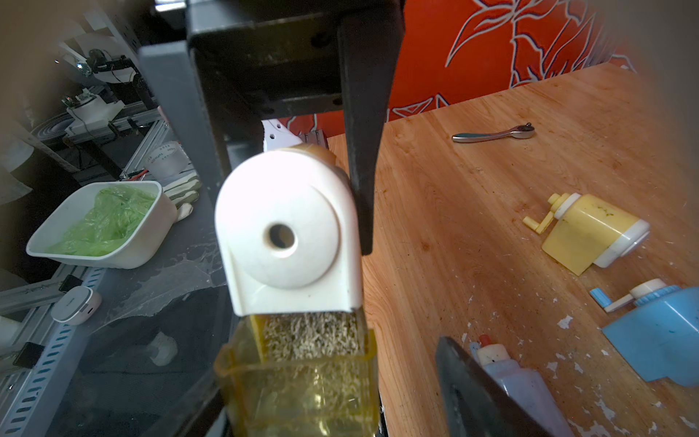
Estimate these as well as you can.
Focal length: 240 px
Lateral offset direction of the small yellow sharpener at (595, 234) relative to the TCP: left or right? right
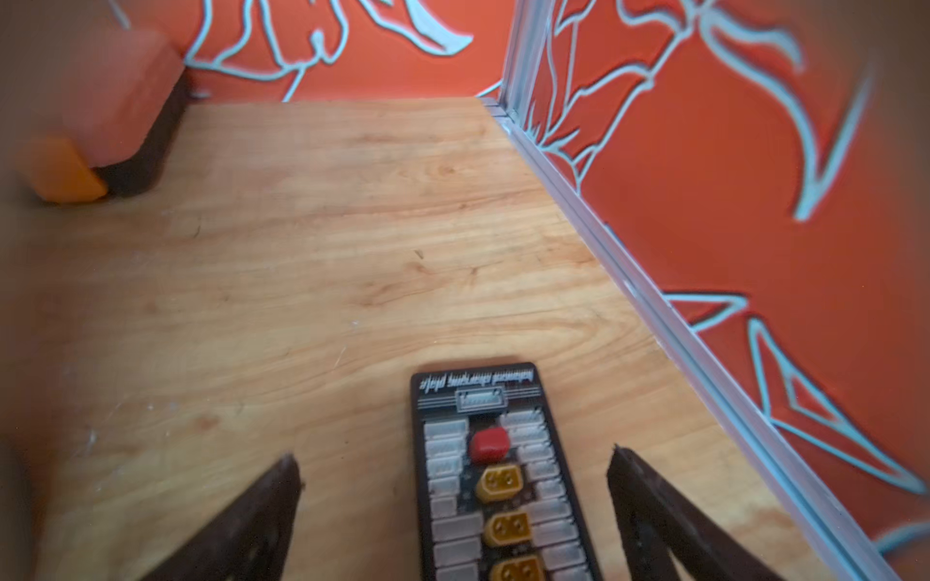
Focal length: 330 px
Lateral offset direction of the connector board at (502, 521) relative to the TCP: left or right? right
